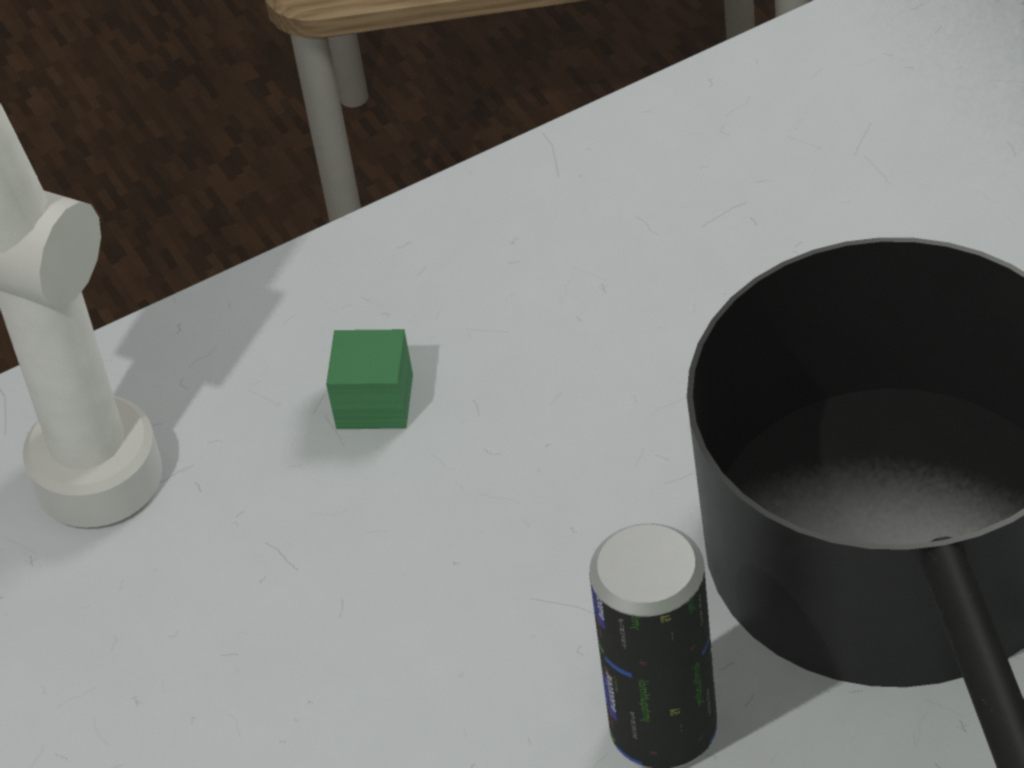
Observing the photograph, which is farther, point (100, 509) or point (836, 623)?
point (100, 509)

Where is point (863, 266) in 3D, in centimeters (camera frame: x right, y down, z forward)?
(18.0, -6.0, 150.7)

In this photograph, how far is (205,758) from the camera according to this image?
1468 millimetres

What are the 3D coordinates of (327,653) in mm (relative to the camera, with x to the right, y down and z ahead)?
(-94, 137, 1503)

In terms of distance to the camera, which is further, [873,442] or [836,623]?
[873,442]

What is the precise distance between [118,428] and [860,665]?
410mm

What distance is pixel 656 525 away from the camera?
136.5cm

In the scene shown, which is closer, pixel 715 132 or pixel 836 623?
pixel 836 623

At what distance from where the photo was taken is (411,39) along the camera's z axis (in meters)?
2.92

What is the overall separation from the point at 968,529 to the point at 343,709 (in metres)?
0.33

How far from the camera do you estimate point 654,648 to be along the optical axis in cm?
135.7

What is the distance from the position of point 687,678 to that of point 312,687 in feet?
0.70

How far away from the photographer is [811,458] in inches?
61.01

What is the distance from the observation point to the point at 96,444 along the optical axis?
1544 mm

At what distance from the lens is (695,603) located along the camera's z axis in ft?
4.42

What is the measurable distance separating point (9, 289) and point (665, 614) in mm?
364

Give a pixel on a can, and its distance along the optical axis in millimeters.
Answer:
(654, 644), 1354 millimeters

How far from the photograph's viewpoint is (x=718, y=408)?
4.950ft
